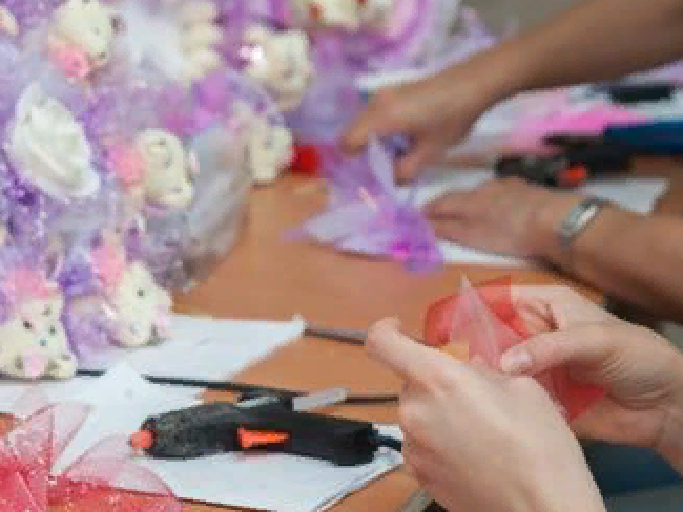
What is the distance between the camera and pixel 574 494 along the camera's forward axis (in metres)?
1.11

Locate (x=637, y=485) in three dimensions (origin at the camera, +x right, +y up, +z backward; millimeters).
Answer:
(325, -252, -2117)

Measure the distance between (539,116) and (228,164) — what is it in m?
0.61

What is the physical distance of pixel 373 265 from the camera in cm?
189

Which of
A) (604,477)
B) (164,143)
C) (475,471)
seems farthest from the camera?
(604,477)

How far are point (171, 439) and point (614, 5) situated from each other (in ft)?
3.62

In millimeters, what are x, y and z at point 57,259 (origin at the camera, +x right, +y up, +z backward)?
(-231, -3, -1587)

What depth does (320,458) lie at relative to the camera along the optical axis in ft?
4.62

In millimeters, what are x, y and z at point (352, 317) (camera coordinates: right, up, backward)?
(9, -55, -1727)

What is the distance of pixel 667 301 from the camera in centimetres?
185

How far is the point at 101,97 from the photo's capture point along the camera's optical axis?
5.44 ft

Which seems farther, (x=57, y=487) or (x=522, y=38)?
(x=522, y=38)

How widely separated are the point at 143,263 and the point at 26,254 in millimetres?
173

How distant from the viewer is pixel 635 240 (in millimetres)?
1861

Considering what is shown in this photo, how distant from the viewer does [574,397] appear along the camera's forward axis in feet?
4.61

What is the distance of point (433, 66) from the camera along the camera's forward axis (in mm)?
2399

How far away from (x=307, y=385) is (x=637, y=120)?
933 millimetres

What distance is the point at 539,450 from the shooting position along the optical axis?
1.13m

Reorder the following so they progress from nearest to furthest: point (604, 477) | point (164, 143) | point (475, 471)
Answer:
point (475, 471) < point (164, 143) < point (604, 477)

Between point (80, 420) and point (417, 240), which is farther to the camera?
point (417, 240)

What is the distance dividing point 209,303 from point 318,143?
19.9 inches

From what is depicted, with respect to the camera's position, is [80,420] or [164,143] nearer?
[80,420]

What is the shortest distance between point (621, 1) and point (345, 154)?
40cm
